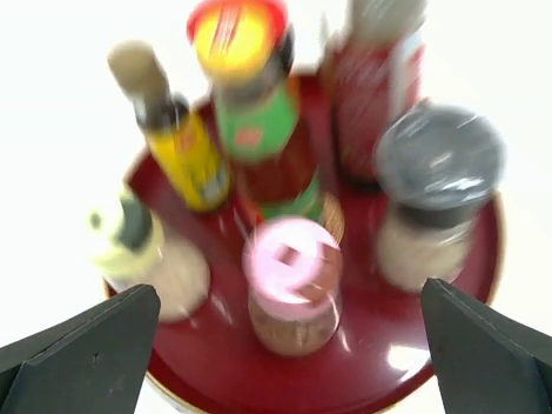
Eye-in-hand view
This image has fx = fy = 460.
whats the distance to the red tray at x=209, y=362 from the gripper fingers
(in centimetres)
20.6 centimeters.
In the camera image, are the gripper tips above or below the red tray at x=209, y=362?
Above.
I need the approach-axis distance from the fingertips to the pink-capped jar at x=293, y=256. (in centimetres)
6.0 centimeters.
